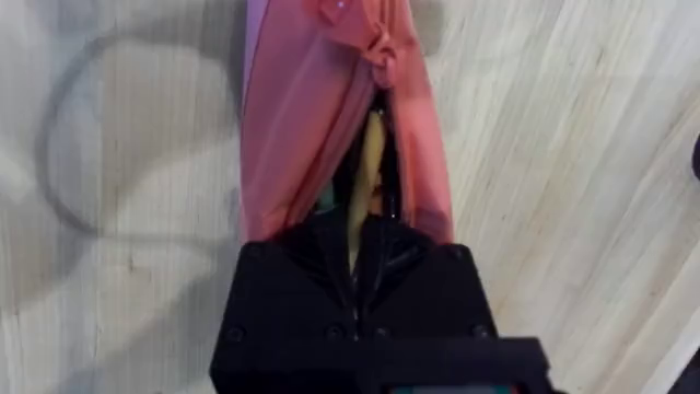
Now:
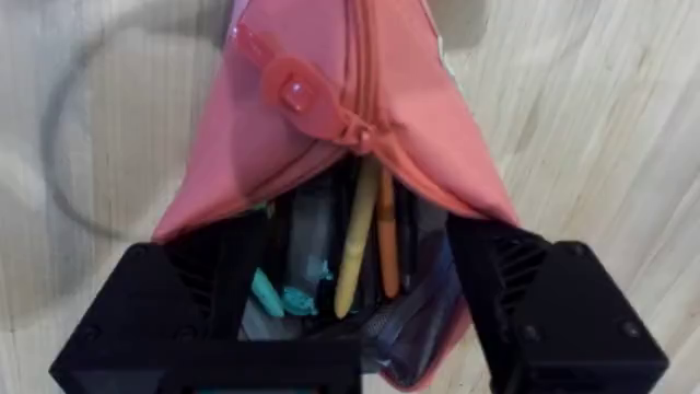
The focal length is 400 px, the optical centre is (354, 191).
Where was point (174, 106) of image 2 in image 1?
[180, 96]
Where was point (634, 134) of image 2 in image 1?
[596, 124]
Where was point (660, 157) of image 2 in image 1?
[619, 145]
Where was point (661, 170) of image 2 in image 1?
[620, 157]
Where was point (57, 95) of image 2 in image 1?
[71, 84]
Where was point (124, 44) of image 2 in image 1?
[135, 37]
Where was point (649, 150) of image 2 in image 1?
[609, 139]
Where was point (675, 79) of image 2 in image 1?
[629, 75]
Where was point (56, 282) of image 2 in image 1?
[61, 265]
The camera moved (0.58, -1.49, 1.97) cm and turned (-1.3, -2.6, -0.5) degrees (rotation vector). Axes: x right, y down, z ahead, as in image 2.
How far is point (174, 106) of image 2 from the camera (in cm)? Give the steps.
In image 1: (180, 96)
Lens distortion: small
With the camera's turn undone = (180, 96) rotated by (1.3, 2.6, 0.5) degrees = (201, 87)
Shift in x = 201 - 174 = 27 px
Pixels from centre = 201 - 354 = -153 px
Depth = (focal length * move right - pixels from centre * move ahead) / shift = (400 * 0.58 - (-153) * 1.97) / 27 = (232 - (-301.41)) / 27 = 533.41 / 27 = 19.8 cm
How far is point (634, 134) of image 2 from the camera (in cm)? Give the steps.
In image 1: (596, 124)
Lens distortion: small
With the camera's turn undone = (596, 124) rotated by (1.3, 2.6, 0.5) degrees = (623, 115)
Shift in y = 115 - 134 = -19 px
Pixels from centre = 115 - 191 = -76 px
Depth = (focal length * move down - pixels from centre * move ahead) / shift = (400 * (-1.49) - (-76) * 1.97) / (-19) = (-596 - (-149.72)) / (-19) = -446.28 / (-19) = 23.5 cm
